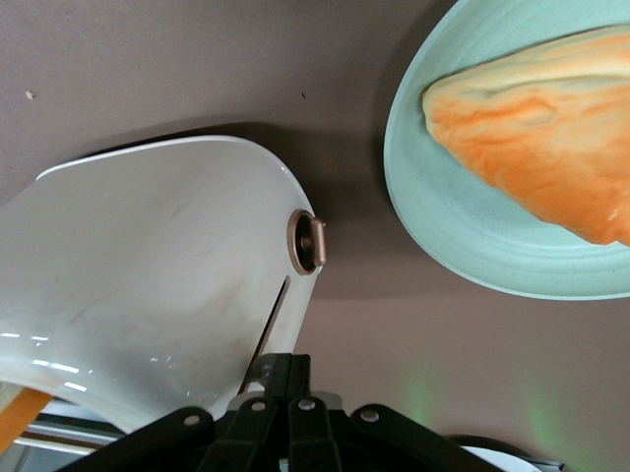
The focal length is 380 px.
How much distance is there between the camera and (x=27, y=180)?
32.1 centimetres

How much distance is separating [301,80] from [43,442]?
275 mm

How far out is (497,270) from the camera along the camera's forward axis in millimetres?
242

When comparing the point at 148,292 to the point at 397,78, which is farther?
the point at 397,78

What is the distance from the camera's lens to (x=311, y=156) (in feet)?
0.786

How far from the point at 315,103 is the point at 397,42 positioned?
0.054 m

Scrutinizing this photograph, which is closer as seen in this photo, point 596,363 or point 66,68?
point 66,68

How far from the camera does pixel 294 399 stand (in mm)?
113

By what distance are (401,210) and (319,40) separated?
10.1 cm

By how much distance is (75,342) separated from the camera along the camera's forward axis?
0.134 meters

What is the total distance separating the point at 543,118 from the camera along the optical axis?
0.503ft

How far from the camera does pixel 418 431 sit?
0.314ft

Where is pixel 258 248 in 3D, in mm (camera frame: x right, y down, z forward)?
(-31, 6, 191)

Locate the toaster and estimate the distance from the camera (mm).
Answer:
[149, 275], 151 mm

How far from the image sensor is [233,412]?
10.8cm

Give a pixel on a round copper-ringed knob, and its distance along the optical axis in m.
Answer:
(306, 244), 0.228 m

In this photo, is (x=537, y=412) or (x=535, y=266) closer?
(x=535, y=266)

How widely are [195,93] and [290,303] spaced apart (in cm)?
13.8

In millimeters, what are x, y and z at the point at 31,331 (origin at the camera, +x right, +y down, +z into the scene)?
(-108, 36, 141)
